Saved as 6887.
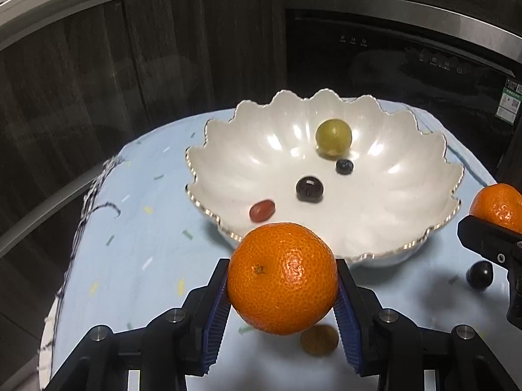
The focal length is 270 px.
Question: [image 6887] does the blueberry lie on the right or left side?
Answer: right

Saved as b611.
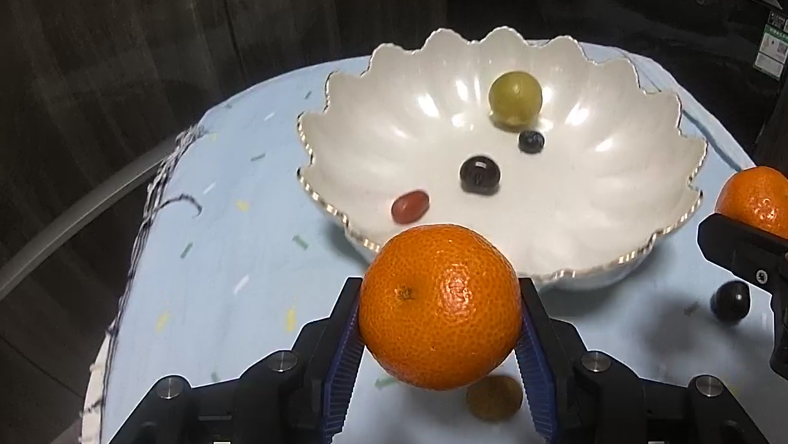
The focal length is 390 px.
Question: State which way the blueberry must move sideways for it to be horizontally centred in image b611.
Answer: left

